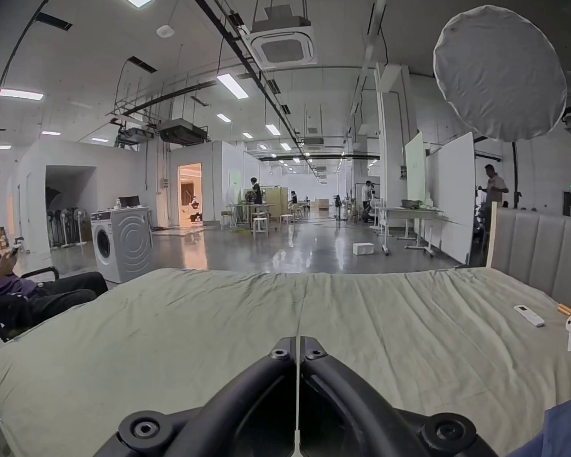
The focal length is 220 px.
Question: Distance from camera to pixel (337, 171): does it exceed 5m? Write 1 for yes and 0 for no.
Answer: 1

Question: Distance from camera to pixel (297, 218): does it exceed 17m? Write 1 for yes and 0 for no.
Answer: 0

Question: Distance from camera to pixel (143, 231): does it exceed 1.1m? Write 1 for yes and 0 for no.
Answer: 1

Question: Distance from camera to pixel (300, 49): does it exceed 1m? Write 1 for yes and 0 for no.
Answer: 1

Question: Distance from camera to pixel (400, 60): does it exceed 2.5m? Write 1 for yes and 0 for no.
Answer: 1

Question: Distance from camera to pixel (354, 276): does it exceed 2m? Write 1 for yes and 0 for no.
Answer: 0

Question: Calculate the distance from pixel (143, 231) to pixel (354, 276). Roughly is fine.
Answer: Around 2.5m

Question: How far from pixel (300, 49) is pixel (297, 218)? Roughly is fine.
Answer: Around 5.1m

